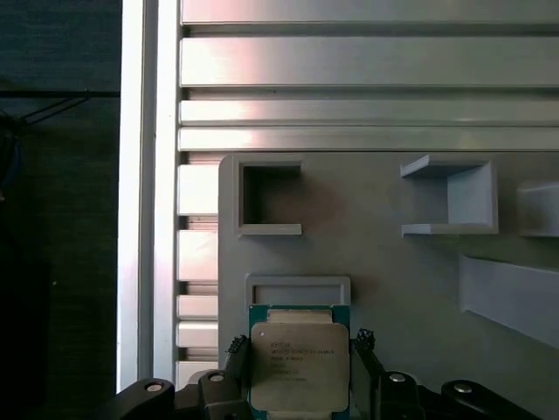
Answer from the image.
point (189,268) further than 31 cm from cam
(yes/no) no
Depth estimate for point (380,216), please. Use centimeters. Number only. 20.3
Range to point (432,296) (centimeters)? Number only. 20.1
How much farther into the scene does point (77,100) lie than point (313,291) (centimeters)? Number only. 77.0
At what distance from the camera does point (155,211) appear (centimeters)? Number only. 21.3
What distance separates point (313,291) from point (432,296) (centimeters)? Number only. 7.2
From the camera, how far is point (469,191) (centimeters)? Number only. 17.9
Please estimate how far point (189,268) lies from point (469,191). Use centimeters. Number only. 16.4
